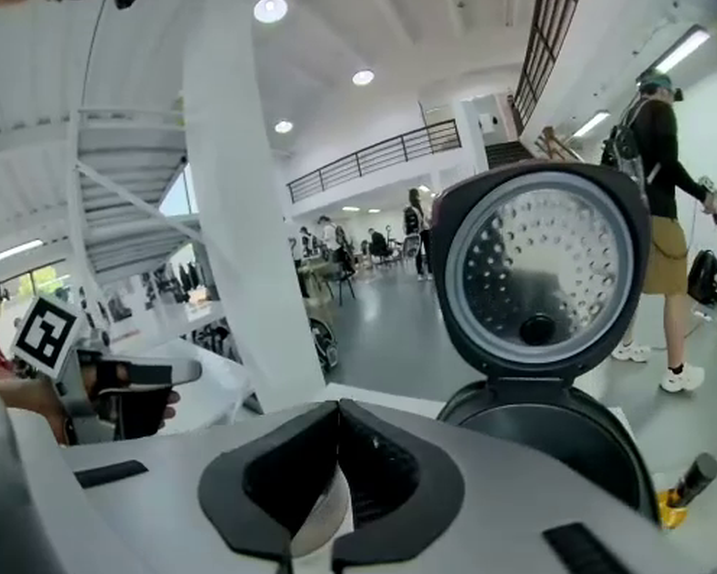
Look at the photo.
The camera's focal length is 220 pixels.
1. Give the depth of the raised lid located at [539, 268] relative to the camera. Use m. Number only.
0.22
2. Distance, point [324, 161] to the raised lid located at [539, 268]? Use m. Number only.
6.72
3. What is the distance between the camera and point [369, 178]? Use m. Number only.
5.55
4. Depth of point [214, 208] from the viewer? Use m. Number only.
0.63
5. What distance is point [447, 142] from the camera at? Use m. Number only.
4.65
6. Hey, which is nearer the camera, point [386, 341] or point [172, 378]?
point [172, 378]
